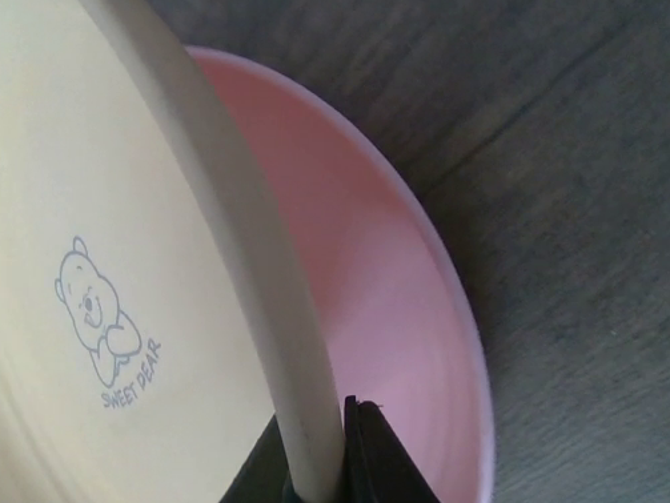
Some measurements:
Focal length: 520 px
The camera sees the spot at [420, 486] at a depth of 62 mm.
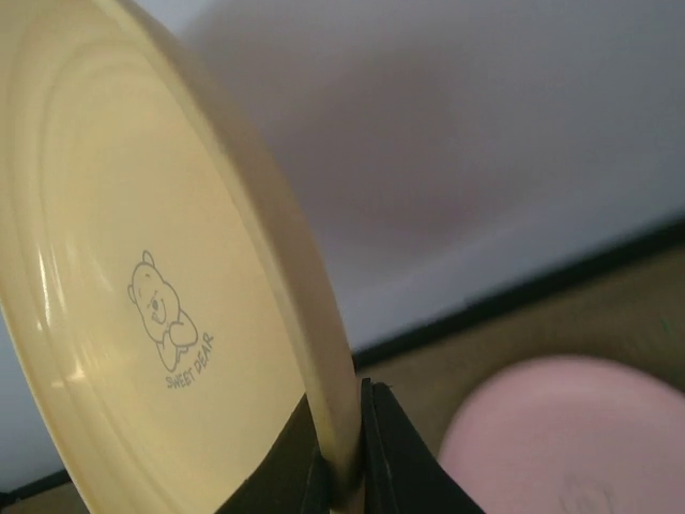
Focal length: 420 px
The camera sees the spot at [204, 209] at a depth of 121 mm.
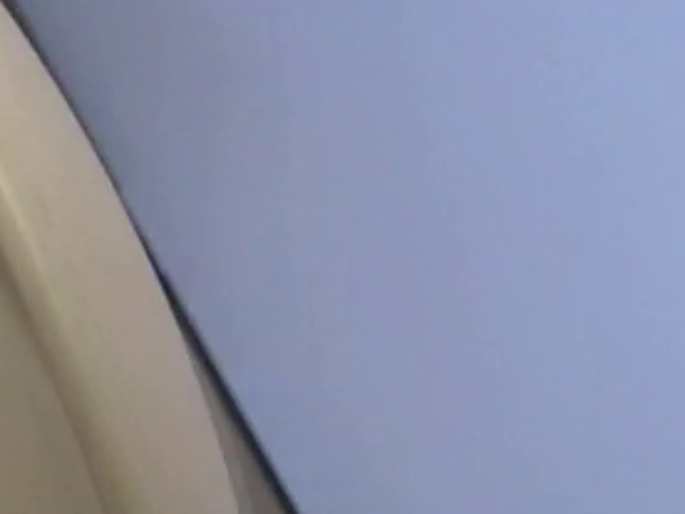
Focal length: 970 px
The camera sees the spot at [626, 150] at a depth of 486 mm.
